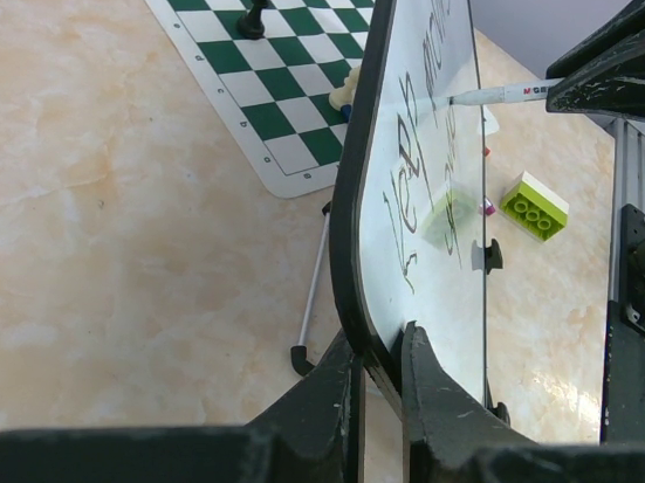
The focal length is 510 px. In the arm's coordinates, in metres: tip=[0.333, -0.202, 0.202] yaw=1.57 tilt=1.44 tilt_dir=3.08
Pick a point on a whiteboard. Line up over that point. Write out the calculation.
Whiteboard: at (405, 240)
Going straight down, the gripper lands at: (381, 340)
Error right in the picture ≈ 0.001 m
Error up in the picture ≈ 0.027 m
Picture right, in the arm's axes = (cos(yaw), sin(yaw)) = (cos(1.57), sin(1.57)) = (0.001, 1.000)
Picture up, in the arm's axes = (-sin(yaw), cos(yaw)) = (-1.000, 0.001)
Move = error right × picture right + error up × picture up = 0.001 × (0.001, 1.000) + 0.027 × (-1.000, 0.001) = (-0.027, 0.001) m
Goal = tip + move = (0.333, -0.202) + (-0.027, 0.001) = (0.306, -0.201) m
Distance to move = √((-0.027)² + 0.001²) = 0.027 m
Already lined up (within 0.02 m)? 0.027 ≥ 0.02, so no
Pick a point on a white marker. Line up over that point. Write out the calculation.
White marker: at (533, 90)
Going straight down, the gripper lands at: (381, 340)
Error right in the picture ≈ 0.091 m
Error up in the picture ≈ 0.165 m
Picture right, in the arm's axes = (cos(yaw), sin(yaw)) = (cos(1.57), sin(1.57)) = (0.001, 1.000)
Picture up, in the arm's axes = (-sin(yaw), cos(yaw)) = (-1.000, 0.001)
Move = error right × picture right + error up × picture up = 0.091 × (0.001, 1.000) + 0.165 × (-1.000, 0.001) = (-0.165, 0.091) m
Goal = tip + move = (0.333, -0.202) + (-0.165, 0.091) = (0.168, -0.111) m
Distance to move = √((-0.165)² + 0.091²) = 0.188 m
Already lined up (within 0.02 m)? 0.188 ≥ 0.02, so no
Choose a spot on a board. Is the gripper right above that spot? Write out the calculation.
Board: at (268, 78)
Going straight down, the gripper lands at: (381, 340)
Error right in the picture ≈ -0.025 m
Error up in the picture ≈ 0.331 m
Picture right, in the arm's axes = (cos(yaw), sin(yaw)) = (cos(1.57), sin(1.57)) = (0.001, 1.000)
Picture up, in the arm's axes = (-sin(yaw), cos(yaw)) = (-1.000, 0.001)
Move = error right × picture right + error up × picture up = -0.025 × (0.001, 1.000) + 0.331 × (-1.000, 0.001) = (-0.331, -0.025) m
Goal = tip + move = (0.333, -0.202) + (-0.331, -0.025) = (0.002, -0.227) m
Distance to move = √((-0.331)² + (-0.025)²) = 0.332 m
Lined up (within 0.02 m)? 0.332 ≥ 0.02, so no
